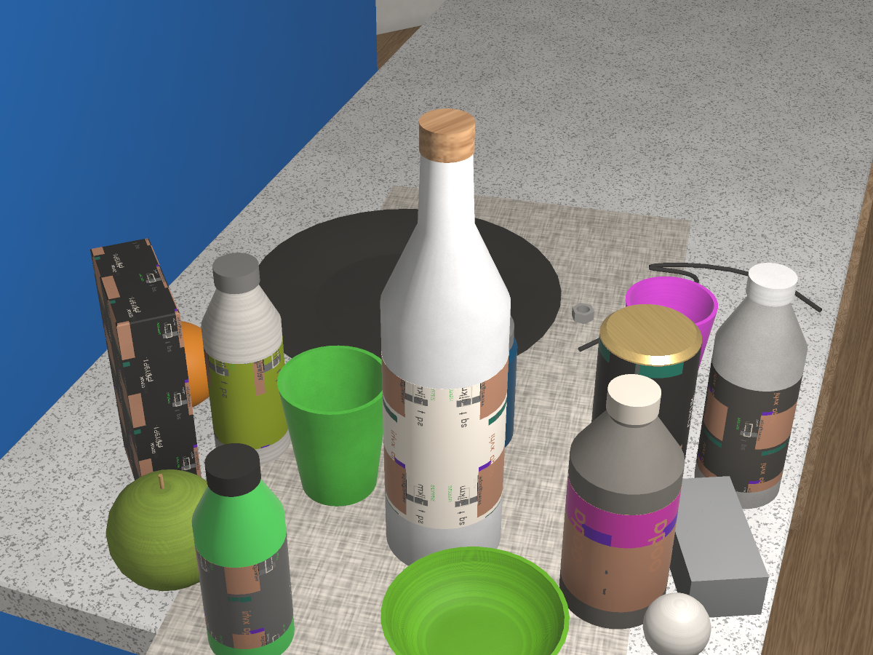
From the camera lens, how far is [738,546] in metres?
0.830

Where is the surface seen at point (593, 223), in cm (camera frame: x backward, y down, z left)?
(-120.9, -9.4, -14.2)

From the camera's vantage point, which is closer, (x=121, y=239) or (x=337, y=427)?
(x=337, y=427)

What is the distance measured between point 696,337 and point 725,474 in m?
0.102

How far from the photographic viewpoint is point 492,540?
860 millimetres

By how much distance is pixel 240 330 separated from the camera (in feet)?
2.874

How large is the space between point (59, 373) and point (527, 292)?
0.554 metres

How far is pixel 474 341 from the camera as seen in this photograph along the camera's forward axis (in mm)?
752

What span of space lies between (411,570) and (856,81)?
89.6 centimetres

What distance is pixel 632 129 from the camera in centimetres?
136.3

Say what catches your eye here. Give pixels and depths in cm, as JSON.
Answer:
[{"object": "bottle", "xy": [620, 508], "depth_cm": 76.0}, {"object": "block", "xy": [716, 550], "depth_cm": 82.7}]

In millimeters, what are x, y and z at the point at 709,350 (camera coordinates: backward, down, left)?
(-1053, 18, -215)

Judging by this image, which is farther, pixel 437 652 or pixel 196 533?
pixel 437 652

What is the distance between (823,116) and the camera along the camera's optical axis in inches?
54.66

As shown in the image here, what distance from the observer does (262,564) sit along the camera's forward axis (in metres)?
0.750

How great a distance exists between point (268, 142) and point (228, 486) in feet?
3.538

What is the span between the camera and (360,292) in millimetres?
1109
